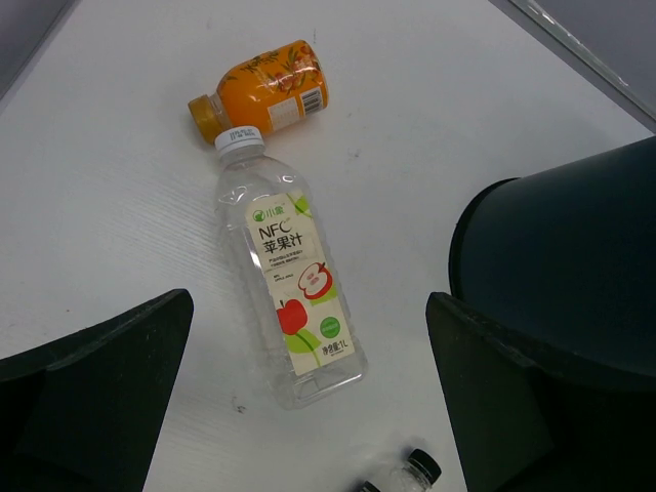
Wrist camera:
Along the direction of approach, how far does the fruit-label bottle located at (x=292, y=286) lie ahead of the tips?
9.0 cm

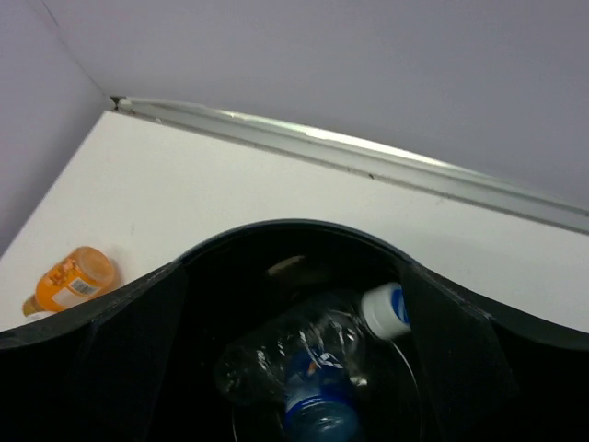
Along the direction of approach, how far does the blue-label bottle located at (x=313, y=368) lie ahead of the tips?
1.7 cm

